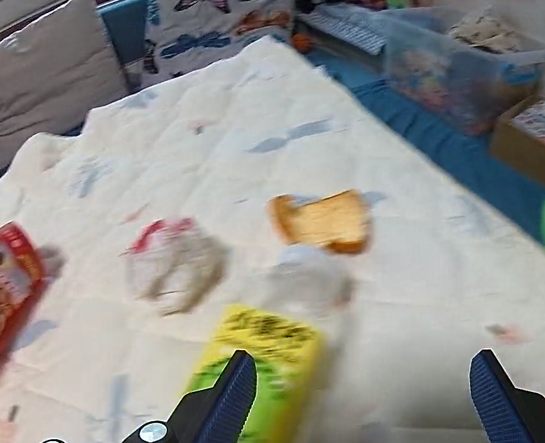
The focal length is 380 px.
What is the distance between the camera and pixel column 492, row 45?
It's roughly 79 centimeters from the lens.
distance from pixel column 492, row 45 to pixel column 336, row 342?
That's roughly 93 centimeters.
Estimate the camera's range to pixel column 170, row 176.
Pixel column 170, row 176 sits about 35 centimeters away.
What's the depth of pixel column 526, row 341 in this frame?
19 centimeters or so.
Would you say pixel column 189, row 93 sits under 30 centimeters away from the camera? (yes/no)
No.
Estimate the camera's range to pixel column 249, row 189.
About 32 centimeters.
